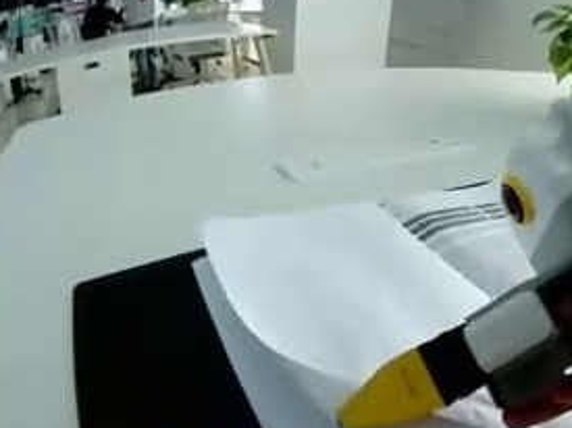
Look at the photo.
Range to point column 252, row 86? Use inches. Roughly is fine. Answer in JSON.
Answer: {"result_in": 38}
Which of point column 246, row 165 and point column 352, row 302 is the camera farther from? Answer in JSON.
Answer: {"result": "point column 246, row 165"}
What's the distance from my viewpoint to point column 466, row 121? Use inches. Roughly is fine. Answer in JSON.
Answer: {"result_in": 28}
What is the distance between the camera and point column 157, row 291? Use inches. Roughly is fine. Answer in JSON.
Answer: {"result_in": 14}
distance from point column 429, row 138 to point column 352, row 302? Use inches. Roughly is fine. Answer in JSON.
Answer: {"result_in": 16}
